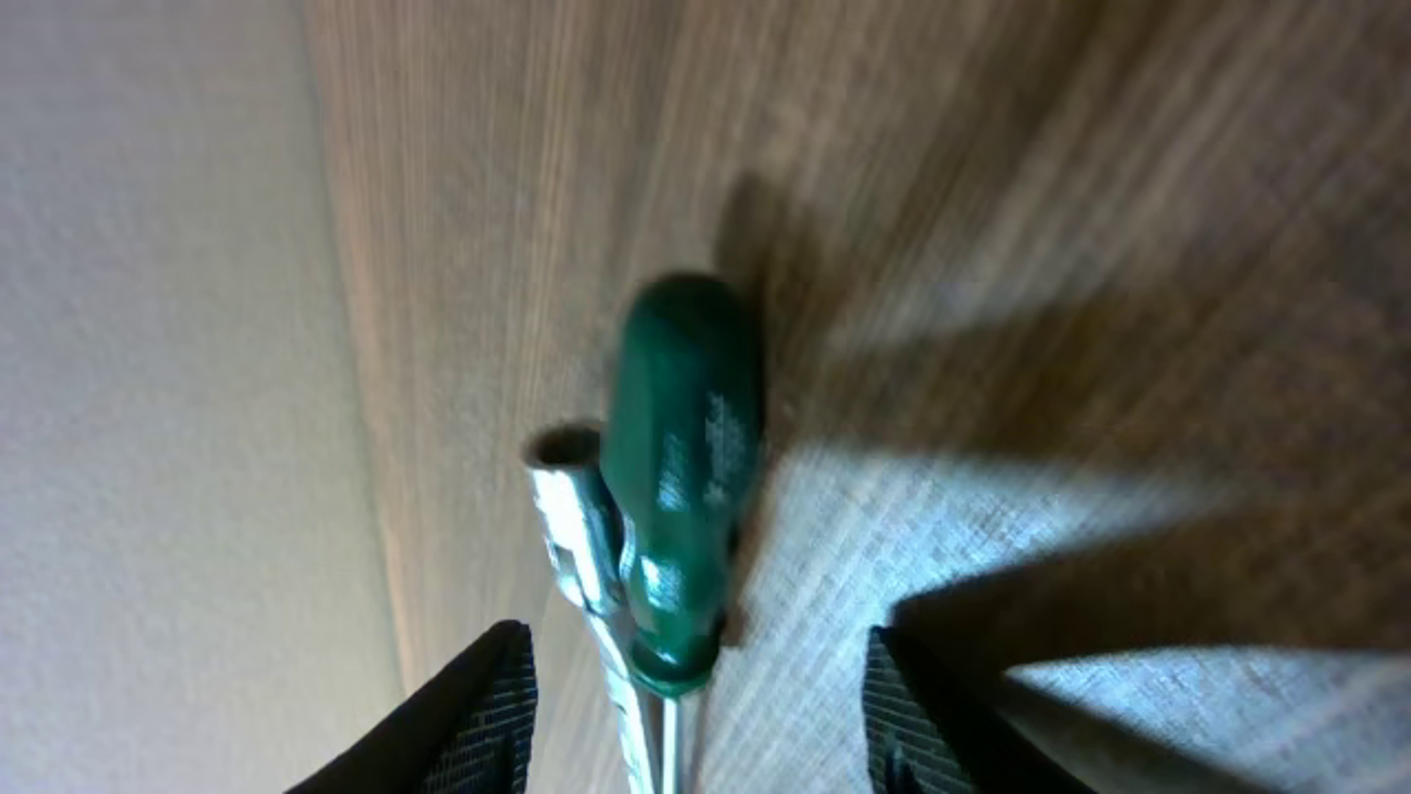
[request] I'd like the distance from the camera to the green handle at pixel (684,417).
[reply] Maybe 8.5 cm.
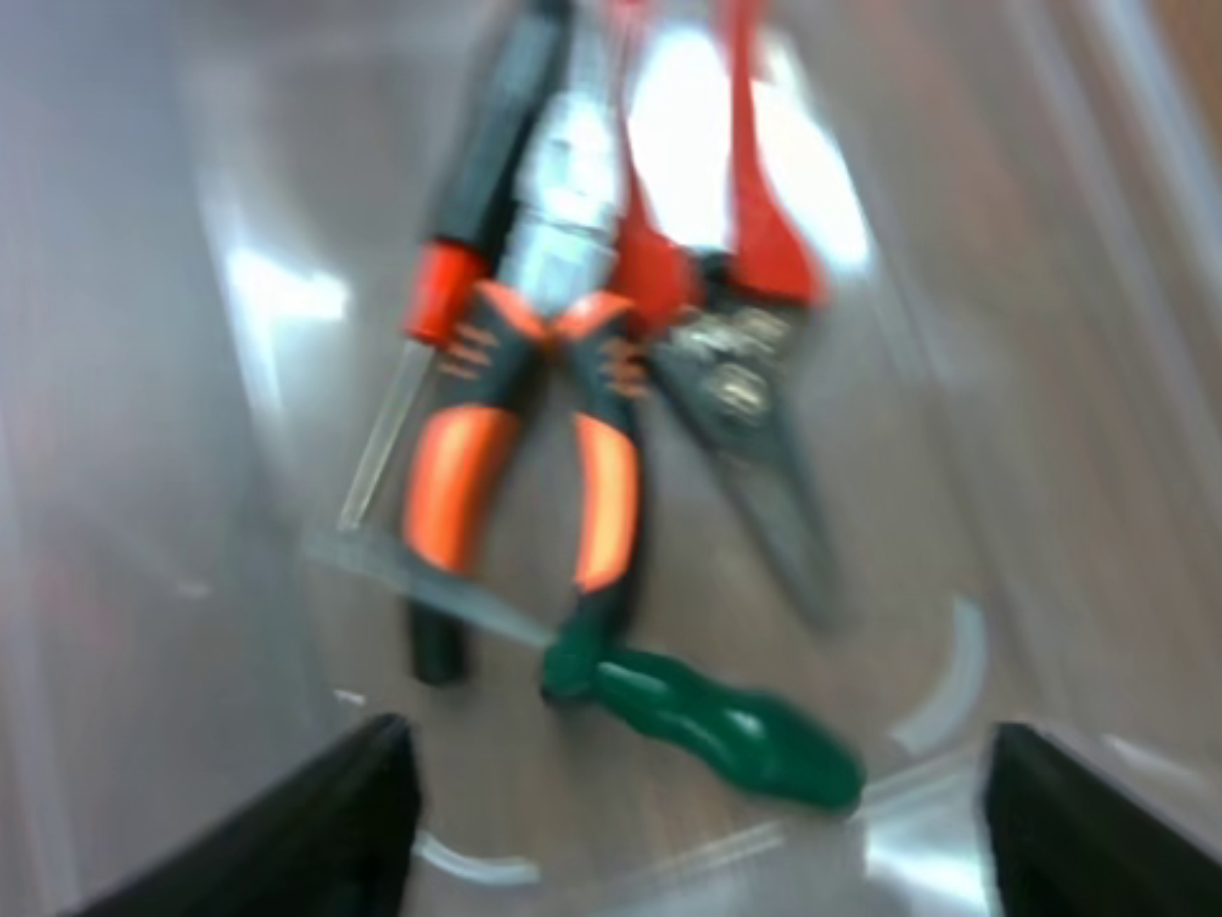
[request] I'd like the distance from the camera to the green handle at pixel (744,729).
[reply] Maybe 18.1 cm.
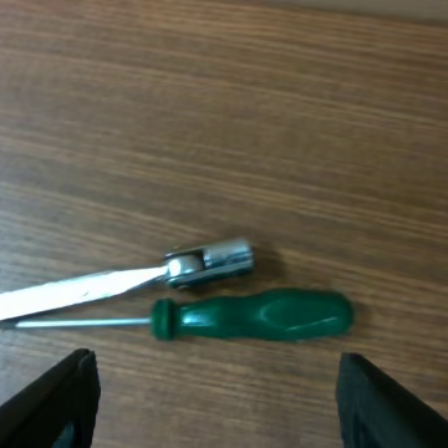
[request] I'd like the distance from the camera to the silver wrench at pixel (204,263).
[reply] Maybe 15.1 cm.
